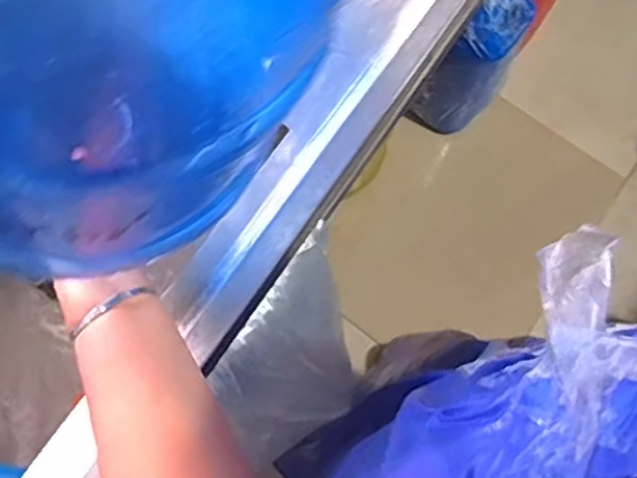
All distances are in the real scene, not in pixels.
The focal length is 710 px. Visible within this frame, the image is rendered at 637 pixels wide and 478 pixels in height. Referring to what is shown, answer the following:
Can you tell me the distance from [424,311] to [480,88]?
0.649m

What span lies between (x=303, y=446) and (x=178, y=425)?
69.9 cm

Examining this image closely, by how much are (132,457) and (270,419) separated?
1.719 feet

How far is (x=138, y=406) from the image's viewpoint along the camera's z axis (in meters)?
0.423

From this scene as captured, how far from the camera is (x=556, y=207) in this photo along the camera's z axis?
1.601 meters

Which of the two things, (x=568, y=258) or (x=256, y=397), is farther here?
(x=256, y=397)

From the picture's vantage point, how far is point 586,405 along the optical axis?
0.289m

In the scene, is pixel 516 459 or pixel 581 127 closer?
pixel 516 459

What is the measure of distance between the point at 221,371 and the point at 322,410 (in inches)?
9.62

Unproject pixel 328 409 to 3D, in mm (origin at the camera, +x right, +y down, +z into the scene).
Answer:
(14, 240, 1055)

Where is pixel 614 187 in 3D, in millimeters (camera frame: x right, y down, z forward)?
(642, -117, 1531)

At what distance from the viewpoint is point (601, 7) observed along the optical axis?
162.7 centimetres

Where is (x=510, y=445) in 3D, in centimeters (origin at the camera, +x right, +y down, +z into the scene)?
(8.3, 8.7, 31.6)

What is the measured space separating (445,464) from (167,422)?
170mm

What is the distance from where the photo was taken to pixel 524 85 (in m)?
1.537

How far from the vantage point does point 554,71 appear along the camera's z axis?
60.92 inches

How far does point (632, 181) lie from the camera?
4.966 ft

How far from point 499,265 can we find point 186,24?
1342 millimetres

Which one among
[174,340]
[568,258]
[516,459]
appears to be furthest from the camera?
[174,340]

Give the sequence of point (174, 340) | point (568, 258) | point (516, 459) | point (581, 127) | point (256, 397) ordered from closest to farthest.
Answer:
point (516, 459)
point (568, 258)
point (174, 340)
point (256, 397)
point (581, 127)

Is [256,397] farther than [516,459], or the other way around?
[256,397]

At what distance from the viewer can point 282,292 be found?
86.7cm

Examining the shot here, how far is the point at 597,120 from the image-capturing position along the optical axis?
1538mm
